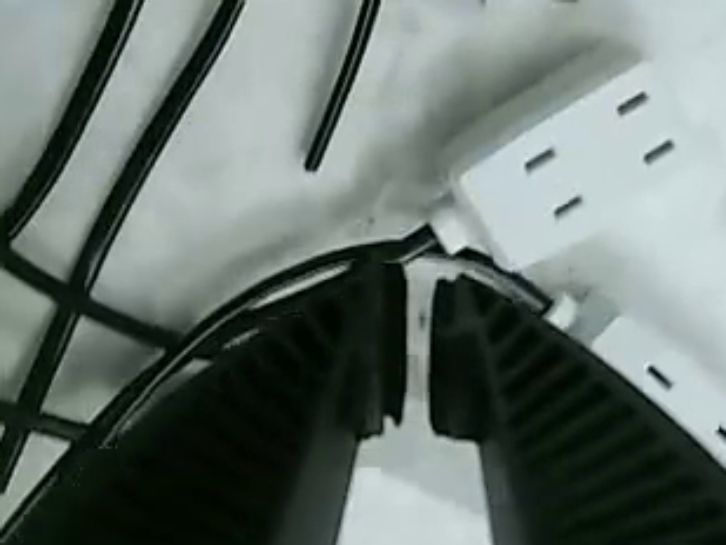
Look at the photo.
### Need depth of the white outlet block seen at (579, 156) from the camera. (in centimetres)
Roughly 20.8 centimetres.

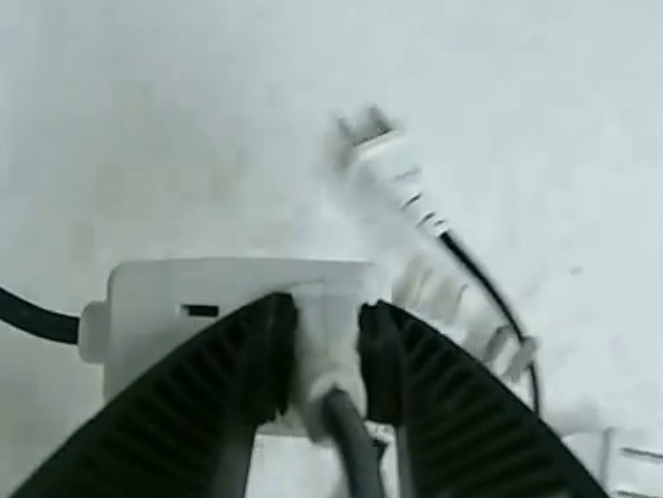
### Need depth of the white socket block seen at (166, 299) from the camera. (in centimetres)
Roughly 14.6 centimetres.

